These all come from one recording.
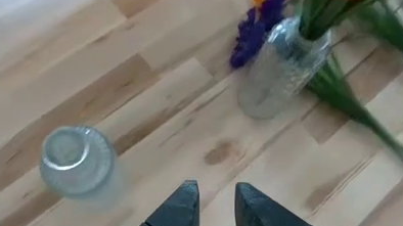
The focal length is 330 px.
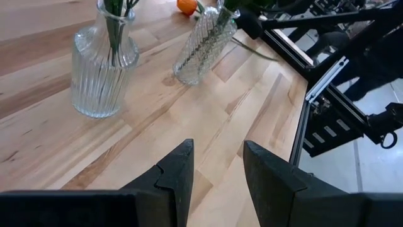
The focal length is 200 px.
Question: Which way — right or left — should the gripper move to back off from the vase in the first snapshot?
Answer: left

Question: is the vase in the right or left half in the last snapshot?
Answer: left

